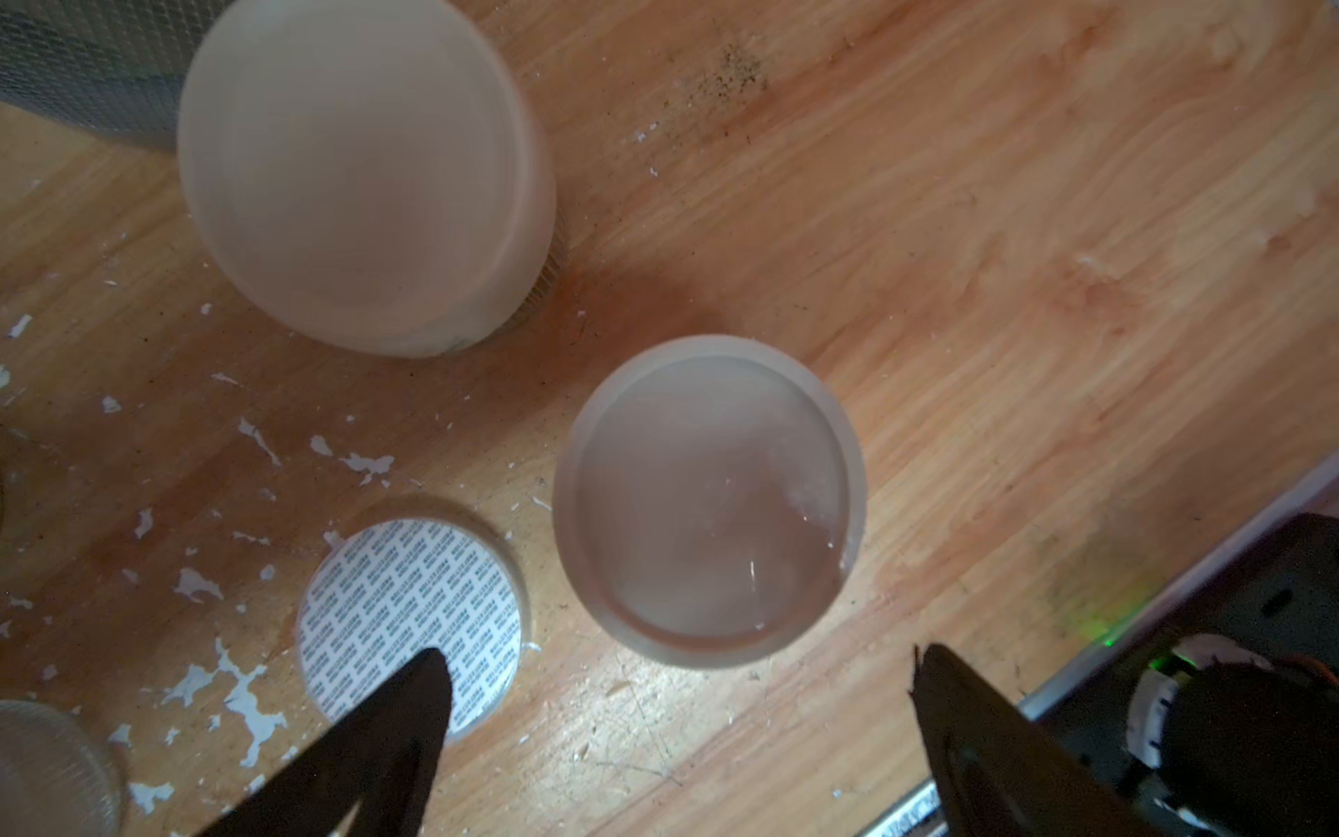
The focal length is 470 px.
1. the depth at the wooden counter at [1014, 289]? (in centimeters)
20.2
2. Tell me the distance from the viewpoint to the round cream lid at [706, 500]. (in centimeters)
12.8
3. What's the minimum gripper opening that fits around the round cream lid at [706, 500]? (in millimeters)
85
